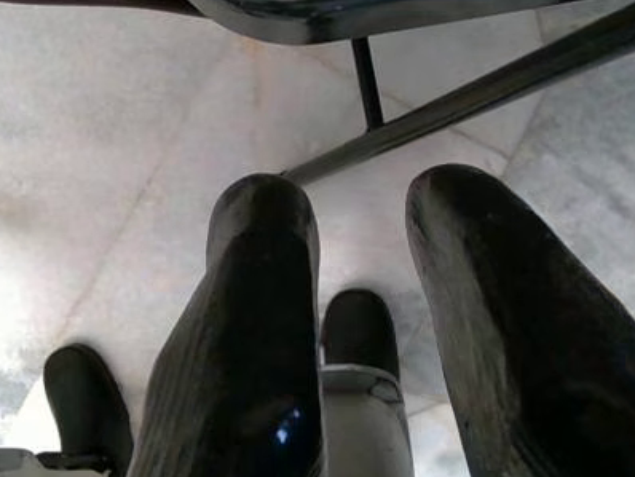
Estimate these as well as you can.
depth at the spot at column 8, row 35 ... 681 mm
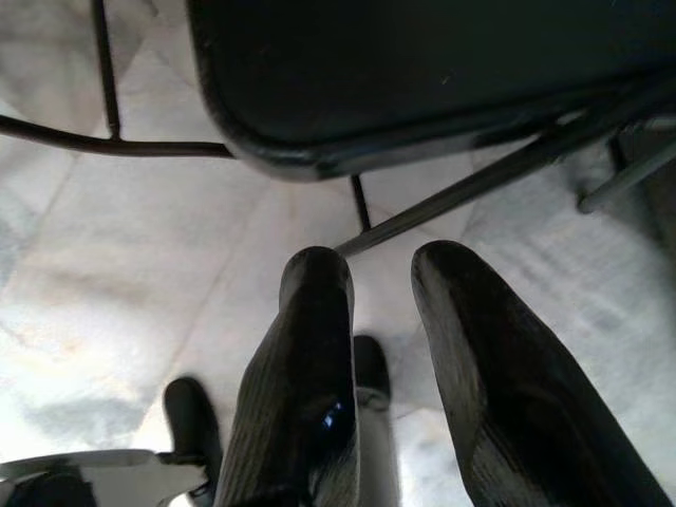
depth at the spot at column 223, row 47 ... 301 mm
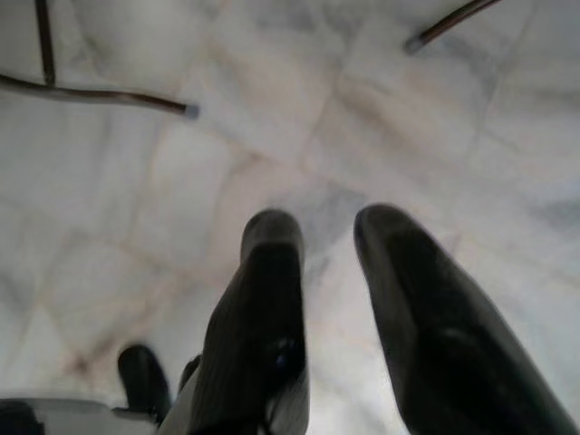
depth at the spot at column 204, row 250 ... 671 mm
